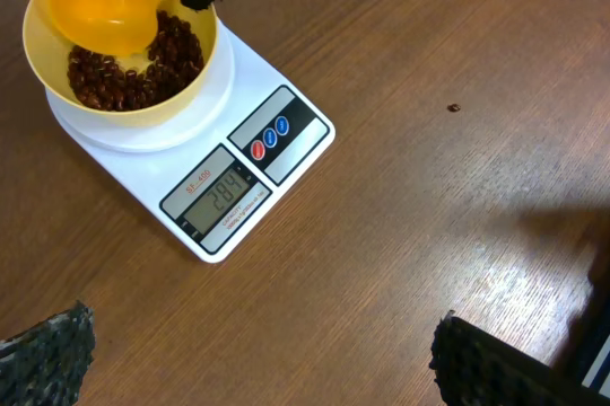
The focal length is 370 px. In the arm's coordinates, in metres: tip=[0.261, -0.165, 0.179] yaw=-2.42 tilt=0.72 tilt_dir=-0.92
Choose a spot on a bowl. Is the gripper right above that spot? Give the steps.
Bowl: at (44, 70)
Spot straight below the gripper: (249, 312)
Offset right in the image ≈ -0.129 m
Offset up in the image ≈ 0.141 m
Image right, in the arm's axes = (cos(yaw), sin(yaw)) = (cos(-2.42), sin(-2.42)) = (-0.751, -0.661)
Image up, in the arm's axes = (-sin(yaw), cos(yaw)) = (0.661, -0.751)
Move = offset right × image right + offset up × image up = -0.129 × (-0.751, -0.661) + 0.141 × (0.661, -0.751) = (0.190, -0.021) m
New position = tip + move = (0.261, -0.165) + (0.190, -0.021) = (0.451, -0.186) m
Length of the move = √(0.190² + (-0.021)²) = 0.191 m
Lined up (within 0.02 m)? 0.191 ≥ 0.02, so no
